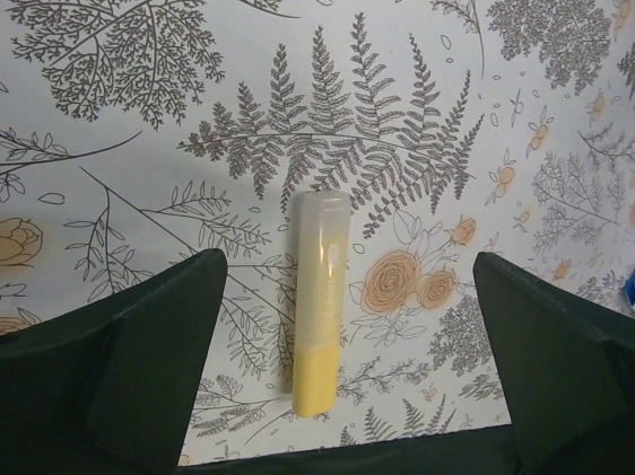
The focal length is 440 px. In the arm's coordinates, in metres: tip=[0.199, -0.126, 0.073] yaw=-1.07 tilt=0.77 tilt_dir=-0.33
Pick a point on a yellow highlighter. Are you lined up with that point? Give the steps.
Yellow highlighter: at (324, 214)
Going straight down, the gripper lands at: (274, 209)
Error right in the image ≈ 0.017 m
Error up in the image ≈ -0.002 m
Image right, in the arm's axes = (cos(yaw), sin(yaw)) = (cos(-1.07), sin(-1.07)) = (0.480, -0.877)
Image up, in the arm's axes = (-sin(yaw), cos(yaw)) = (0.877, 0.480)
Move = error right × image right + error up × image up = 0.017 × (0.480, -0.877) + (-0.002) × (0.877, 0.480) = (0.006, -0.016) m
New position = tip + move = (0.199, -0.126) + (0.006, -0.016) = (0.205, -0.142) m
Distance to move = √(0.006² + (-0.016)²) = 0.017 m
Lined up (within 0.02 m)? 0.017 < 0.02, so yes
